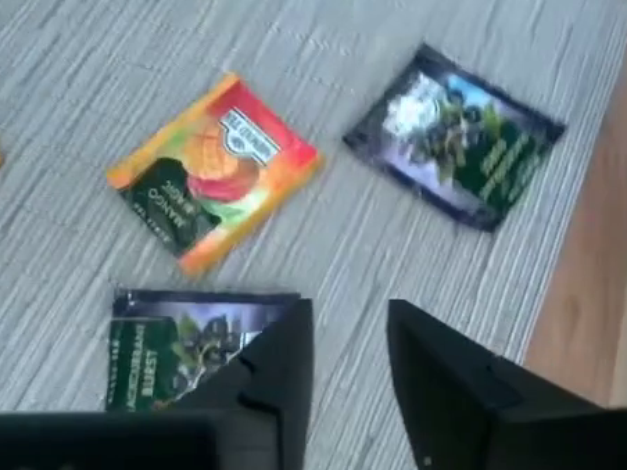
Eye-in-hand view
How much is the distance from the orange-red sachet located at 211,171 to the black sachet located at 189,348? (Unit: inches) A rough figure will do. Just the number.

3

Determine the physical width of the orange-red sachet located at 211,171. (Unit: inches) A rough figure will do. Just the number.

3

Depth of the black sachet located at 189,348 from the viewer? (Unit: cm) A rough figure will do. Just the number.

18

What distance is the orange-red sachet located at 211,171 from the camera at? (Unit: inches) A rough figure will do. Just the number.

8

